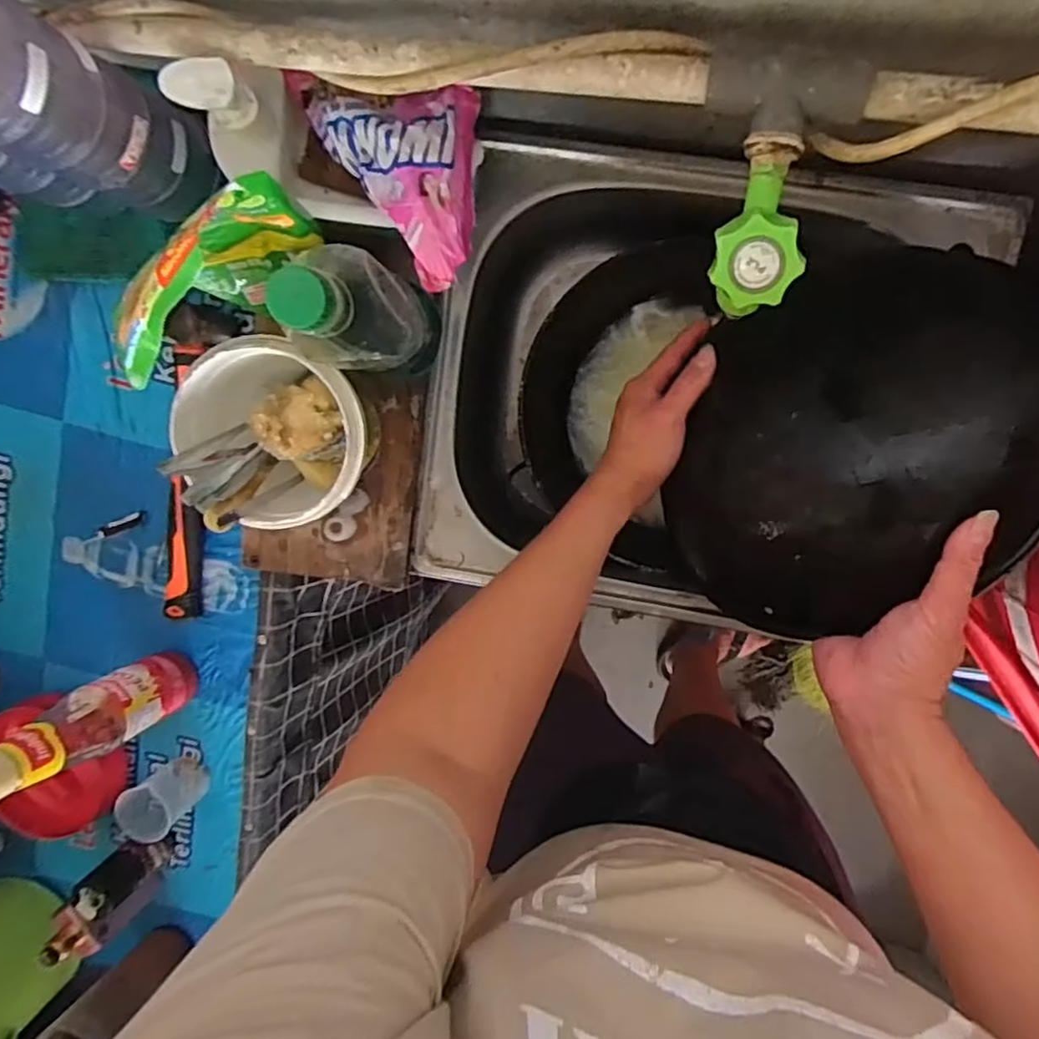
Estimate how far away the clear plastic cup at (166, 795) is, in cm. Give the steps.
Opposite edges: (198, 760), (122, 837)
Real span ≈ 10.8 cm
Span in the image = √((198 - 122)² + (837 - 760)²) = 108 px
Focal length ≈ 660 px
Distance = focal length · real span / span in the image = 660 · 10.8 / 108 = 66.0 cm
